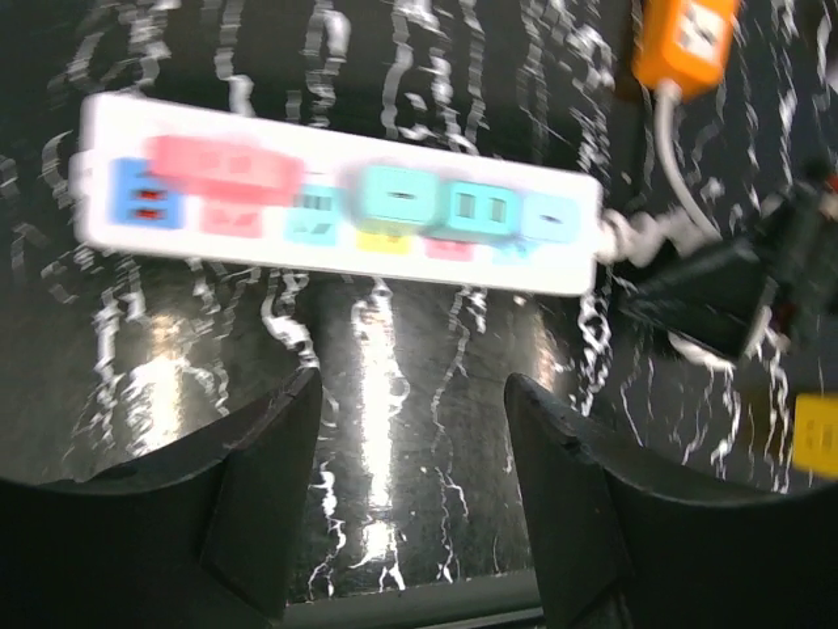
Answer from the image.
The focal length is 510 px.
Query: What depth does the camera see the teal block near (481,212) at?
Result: 268 mm
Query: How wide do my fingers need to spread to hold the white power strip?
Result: 79 mm
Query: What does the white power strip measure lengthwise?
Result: 318 mm
